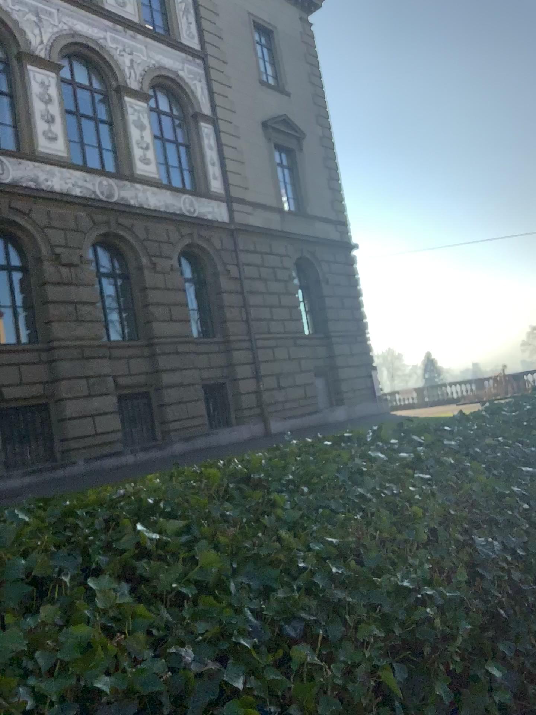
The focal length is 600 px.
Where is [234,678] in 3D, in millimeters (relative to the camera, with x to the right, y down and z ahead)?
(-53, 546, 994)

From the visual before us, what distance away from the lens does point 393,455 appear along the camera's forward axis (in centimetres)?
223

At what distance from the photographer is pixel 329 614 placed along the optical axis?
123cm

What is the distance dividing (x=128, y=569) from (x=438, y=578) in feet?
2.72

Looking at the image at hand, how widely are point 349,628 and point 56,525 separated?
65 centimetres

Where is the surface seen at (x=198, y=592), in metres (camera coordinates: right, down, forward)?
(-0.14, 0.50, 1.23)

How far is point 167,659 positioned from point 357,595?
499mm

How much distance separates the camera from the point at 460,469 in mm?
2262

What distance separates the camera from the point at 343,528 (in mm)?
1559

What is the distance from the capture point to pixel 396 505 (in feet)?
5.93

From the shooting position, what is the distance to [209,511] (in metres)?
1.48

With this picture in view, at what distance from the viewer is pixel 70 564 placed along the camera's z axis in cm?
116

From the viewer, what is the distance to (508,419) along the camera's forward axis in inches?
123

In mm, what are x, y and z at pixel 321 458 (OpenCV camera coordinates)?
(188, 375, 2076)

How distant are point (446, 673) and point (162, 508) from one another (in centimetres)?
79

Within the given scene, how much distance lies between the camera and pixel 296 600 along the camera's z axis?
48.1 inches
